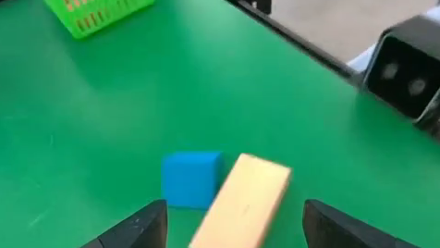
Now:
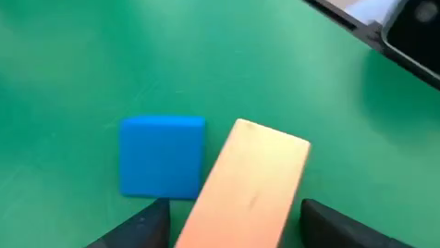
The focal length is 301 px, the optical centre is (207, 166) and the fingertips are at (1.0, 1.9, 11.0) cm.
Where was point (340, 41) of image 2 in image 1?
[337, 87]
